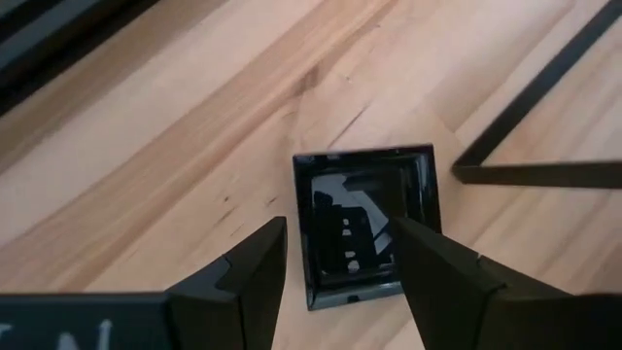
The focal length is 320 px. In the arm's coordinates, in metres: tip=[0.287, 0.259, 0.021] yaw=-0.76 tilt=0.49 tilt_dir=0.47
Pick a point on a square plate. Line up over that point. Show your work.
Square plate: at (365, 186)
Where the gripper would land: (325, 228)
Error right in the picture ≈ 0.019 m
Error up in the picture ≈ 0.018 m
Picture right, in the arm's axes = (cos(yaw), sin(yaw)) = (cos(-0.76), sin(-0.76)) = (0.725, -0.689)
Picture up, in the arm's axes = (-sin(yaw), cos(yaw)) = (0.689, 0.725)
Move = error right · picture right + error up · picture up = 0.019 · (0.725, -0.689) + 0.018 · (0.689, 0.725) = (0.026, 0.000) m
Target = tip + move = (0.287, 0.259) + (0.026, 0.000) = (0.313, 0.259) m
Distance to move = √(0.026² + 0.000²) = 0.026 m
Lined up before moving (within 0.02 m)? 0.026 ≥ 0.02, so no
